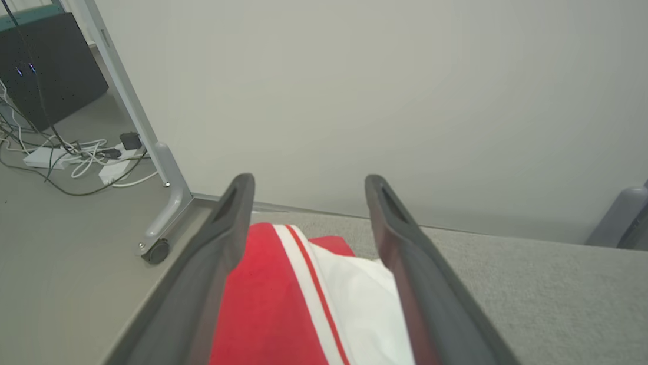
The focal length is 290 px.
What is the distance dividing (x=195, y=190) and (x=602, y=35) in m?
0.860

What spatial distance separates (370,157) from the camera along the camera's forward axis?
0.556 m

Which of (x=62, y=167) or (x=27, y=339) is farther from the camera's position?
(x=62, y=167)

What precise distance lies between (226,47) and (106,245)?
2.215 feet

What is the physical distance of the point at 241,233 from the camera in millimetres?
86

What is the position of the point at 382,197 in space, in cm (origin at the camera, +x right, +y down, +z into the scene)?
(1.8, 0.5, 9.0)

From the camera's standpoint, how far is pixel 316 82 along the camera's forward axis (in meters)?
0.486

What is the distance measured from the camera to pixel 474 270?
26.2cm

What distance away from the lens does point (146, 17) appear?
48.5cm

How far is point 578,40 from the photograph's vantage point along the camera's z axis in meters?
0.351

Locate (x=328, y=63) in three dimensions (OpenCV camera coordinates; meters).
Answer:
(0.008, -0.193, 0.459)

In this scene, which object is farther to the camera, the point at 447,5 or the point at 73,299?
the point at 73,299

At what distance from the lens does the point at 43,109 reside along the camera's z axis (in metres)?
1.255

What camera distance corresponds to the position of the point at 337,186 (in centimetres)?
62.7

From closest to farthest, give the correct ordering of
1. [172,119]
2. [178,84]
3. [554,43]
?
[554,43], [178,84], [172,119]

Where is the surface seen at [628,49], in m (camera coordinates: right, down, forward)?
(0.390, -0.169, 0.342)

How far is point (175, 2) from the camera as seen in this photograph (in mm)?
455

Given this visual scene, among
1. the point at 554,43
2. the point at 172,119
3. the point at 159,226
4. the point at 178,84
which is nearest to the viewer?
the point at 554,43

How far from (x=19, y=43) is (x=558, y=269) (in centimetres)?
186.2

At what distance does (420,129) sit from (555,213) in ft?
0.976

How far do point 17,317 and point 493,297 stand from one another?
98.9 centimetres

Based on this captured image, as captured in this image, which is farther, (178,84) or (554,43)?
(178,84)

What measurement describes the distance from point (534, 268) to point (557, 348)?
7.3 cm
